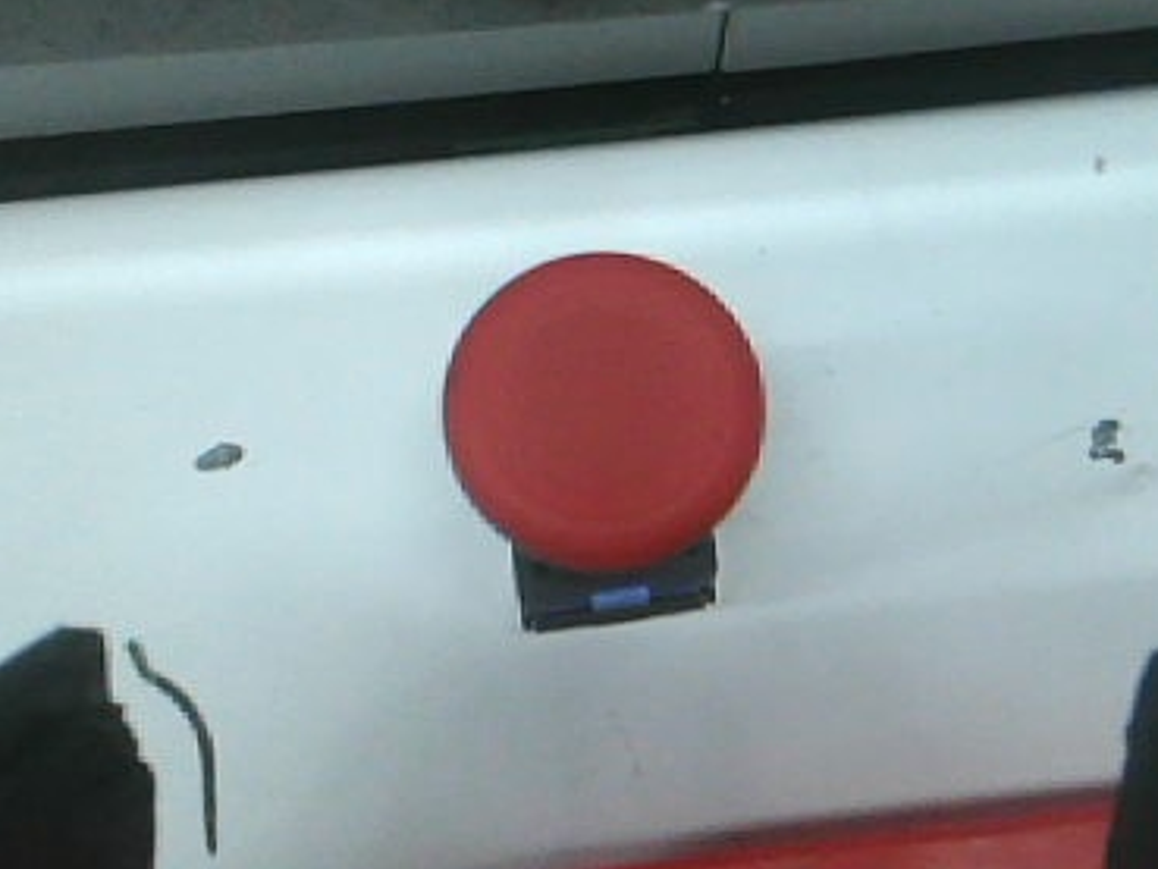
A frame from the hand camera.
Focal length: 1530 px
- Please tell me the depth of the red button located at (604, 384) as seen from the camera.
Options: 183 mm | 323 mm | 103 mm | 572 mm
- 183 mm
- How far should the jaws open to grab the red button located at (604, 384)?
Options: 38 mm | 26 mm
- 38 mm
